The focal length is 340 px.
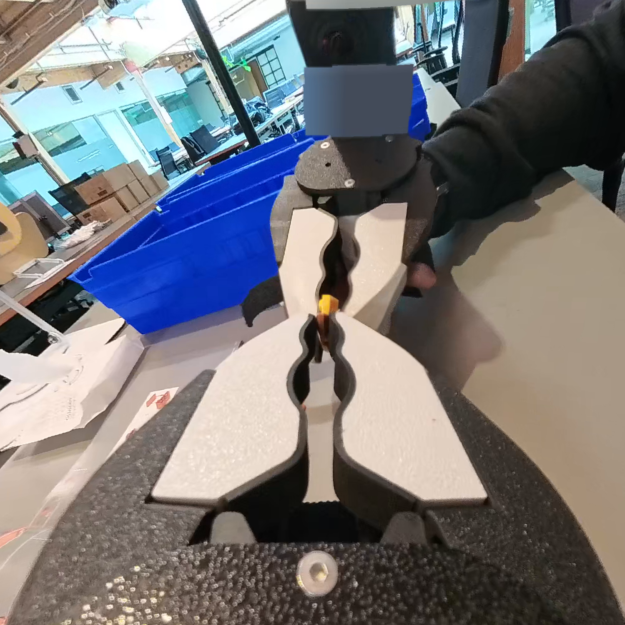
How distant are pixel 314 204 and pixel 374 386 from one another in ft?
0.487

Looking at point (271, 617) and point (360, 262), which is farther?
point (360, 262)

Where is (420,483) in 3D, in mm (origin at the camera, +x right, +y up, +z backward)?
(22, -34, -62)

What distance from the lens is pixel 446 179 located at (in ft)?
0.947

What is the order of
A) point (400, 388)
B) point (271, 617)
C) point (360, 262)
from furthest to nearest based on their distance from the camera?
point (360, 262) → point (400, 388) → point (271, 617)

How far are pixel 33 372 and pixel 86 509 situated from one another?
1.431 ft

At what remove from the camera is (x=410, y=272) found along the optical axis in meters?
0.214

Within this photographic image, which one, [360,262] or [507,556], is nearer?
[507,556]

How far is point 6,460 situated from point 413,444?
44.1 cm

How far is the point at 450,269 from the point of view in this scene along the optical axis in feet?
0.959

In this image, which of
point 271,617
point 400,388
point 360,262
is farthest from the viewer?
point 360,262

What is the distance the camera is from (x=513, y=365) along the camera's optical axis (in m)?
0.191

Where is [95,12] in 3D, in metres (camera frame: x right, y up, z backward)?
(-2.904, 4.017, -5.112)

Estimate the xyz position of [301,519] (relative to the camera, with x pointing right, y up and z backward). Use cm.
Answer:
(-0.5, -10.9, -16.6)

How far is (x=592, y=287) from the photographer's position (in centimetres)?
21.5

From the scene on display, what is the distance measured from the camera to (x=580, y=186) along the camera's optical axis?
0.311m

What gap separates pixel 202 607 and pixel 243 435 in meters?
0.033

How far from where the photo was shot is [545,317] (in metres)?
0.211

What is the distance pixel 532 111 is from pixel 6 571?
18.39 inches

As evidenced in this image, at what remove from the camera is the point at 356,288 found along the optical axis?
163 millimetres

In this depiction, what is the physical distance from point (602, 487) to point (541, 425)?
0.034 m

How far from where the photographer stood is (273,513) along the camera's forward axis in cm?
6.9

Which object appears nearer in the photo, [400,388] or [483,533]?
[483,533]
